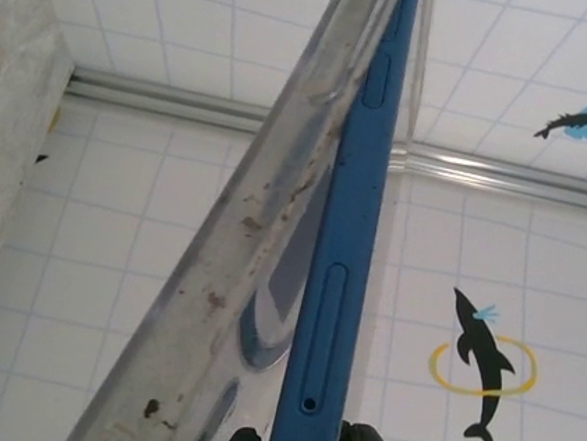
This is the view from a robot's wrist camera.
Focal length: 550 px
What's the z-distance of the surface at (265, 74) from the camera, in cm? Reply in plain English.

Seen from the camera, the surface at (265, 74) lies at a depth of 66.7 cm.

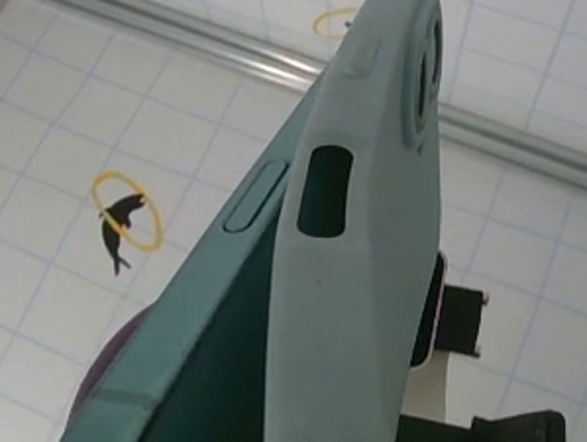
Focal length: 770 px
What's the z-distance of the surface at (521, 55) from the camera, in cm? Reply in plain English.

Seen from the camera, the surface at (521, 55) lies at a depth of 74.7 cm.

